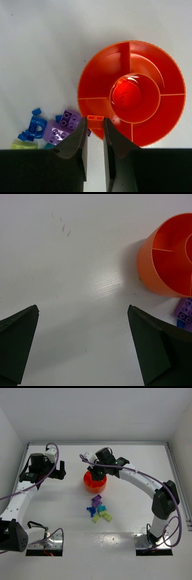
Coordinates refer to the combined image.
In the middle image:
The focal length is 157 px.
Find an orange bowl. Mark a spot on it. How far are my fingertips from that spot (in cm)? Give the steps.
Where the fingertips would meet: pixel (82, 309), depth ≈ 14.9 cm
Orange bowl: pixel (151, 272), depth ≈ 27.8 cm
Forward = object depth − fingertip depth = 27.8 − 14.9 = 12.9 cm
Right of the fingertips ≈ 11.8 cm
Down from the fingertips ≈ -5.0 cm
Straight-line distance = √(forward² + right² + down²) = √(12.9² + 11.8² + (-5.0)²) = 18.2 cm
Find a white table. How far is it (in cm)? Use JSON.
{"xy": [32, 250], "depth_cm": 34.1}
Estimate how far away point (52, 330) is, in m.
0.332
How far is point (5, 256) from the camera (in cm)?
33.6
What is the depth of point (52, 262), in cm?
34.2
